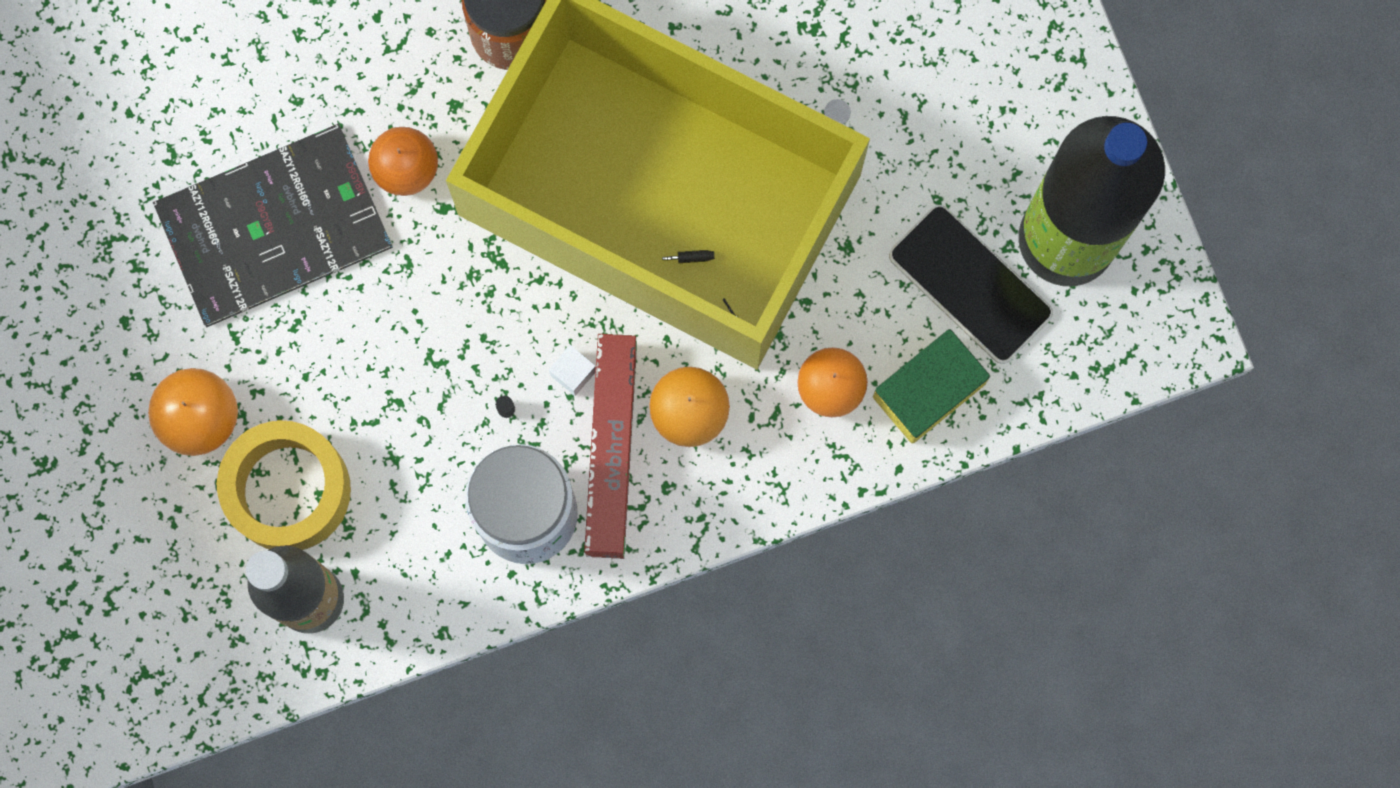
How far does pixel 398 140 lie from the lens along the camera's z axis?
2195 millimetres

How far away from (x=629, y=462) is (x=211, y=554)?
372 millimetres

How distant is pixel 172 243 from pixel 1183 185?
1425 millimetres

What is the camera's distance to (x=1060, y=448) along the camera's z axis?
3.094 m

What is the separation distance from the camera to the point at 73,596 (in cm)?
217.8

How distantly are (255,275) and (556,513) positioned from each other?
0.375 meters

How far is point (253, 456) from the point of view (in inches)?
85.62

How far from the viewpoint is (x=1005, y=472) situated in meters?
3.088

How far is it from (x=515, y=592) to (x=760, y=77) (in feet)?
1.677

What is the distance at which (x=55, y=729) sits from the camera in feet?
7.079

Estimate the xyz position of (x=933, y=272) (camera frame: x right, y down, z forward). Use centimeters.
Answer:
(20.6, -10.7, 222.4)

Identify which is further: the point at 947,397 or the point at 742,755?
the point at 742,755

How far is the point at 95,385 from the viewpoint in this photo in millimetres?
2211

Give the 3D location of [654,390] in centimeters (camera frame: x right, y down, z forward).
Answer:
(-3.9, -0.3, 216.7)

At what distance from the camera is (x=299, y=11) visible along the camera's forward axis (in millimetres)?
2273

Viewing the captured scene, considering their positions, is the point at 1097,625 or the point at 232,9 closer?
the point at 232,9
